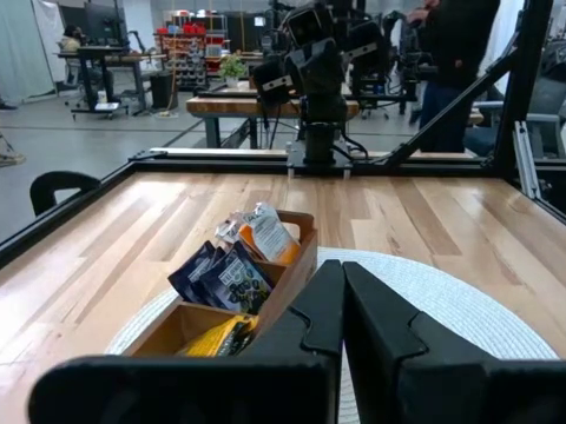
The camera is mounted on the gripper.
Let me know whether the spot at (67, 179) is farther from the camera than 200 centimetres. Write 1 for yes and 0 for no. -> 0
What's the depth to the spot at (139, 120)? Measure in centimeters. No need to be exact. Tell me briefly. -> The depth at the spot at (139, 120) is 473 centimetres.
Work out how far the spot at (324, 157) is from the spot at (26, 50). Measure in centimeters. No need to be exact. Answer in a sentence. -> The spot at (324, 157) and the spot at (26, 50) are 495 centimetres apart.
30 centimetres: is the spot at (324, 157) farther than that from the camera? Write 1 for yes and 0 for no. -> 1
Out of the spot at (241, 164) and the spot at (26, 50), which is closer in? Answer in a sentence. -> Of the two, the spot at (241, 164) and the spot at (26, 50), the one nearest the camera is the spot at (241, 164).
